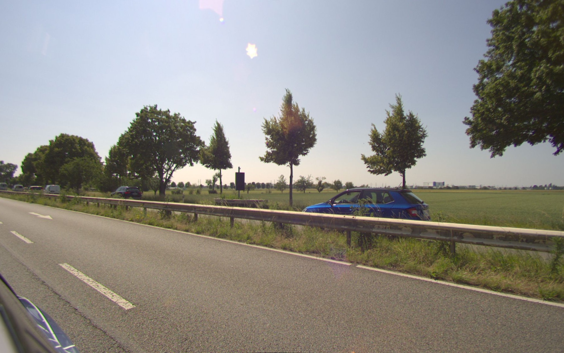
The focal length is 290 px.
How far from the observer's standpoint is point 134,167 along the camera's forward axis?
39986 mm

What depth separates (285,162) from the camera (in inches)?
1112

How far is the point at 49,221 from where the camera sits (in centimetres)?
1218

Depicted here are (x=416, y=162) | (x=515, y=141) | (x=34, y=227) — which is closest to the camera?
(x=34, y=227)

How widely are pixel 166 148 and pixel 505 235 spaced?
34654 millimetres

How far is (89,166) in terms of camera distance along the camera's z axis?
62279 mm

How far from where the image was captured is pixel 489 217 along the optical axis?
674cm

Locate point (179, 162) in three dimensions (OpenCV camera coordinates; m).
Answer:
(-13.89, -1.84, 41.51)

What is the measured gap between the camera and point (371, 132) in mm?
21717

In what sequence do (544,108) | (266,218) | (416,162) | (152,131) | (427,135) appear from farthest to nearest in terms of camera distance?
(152,131), (416,162), (427,135), (544,108), (266,218)

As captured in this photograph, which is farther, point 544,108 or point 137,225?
point 544,108

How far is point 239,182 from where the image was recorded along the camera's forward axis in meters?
24.2

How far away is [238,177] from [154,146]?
15.6 meters

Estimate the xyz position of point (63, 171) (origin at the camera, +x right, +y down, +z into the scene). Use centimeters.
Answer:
(-4329, -81, 5924)

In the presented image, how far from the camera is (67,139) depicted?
69.4m

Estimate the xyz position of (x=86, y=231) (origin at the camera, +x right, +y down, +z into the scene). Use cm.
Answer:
(-603, 173, 922)

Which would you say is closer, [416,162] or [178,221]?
[178,221]

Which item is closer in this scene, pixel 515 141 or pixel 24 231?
pixel 24 231

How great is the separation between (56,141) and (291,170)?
226 feet

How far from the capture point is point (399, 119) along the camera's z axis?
20.6 meters

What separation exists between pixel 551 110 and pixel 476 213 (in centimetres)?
1134

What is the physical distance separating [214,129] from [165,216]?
926 inches

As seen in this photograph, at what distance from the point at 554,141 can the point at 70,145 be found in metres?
83.7
